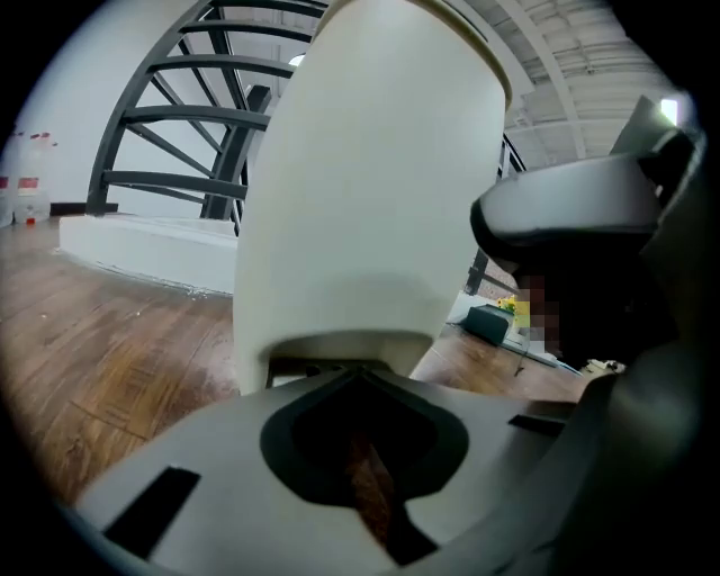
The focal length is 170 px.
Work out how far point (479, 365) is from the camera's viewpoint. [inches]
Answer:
approximately 13.9in
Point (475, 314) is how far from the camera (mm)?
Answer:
approximately 555mm
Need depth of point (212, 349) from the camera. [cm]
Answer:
approximately 18.4cm
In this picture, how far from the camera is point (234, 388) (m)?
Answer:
approximately 0.146m
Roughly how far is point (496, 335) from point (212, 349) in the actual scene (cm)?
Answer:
approximately 76.0cm
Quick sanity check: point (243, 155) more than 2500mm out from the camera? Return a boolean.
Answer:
false
